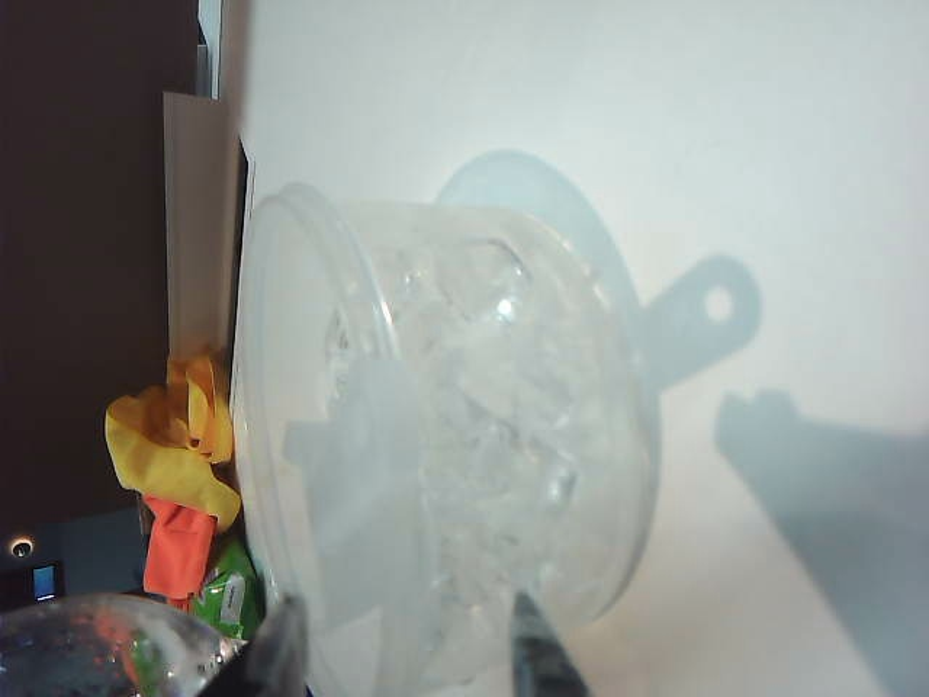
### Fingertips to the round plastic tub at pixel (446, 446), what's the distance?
Around 5.7 centimetres.

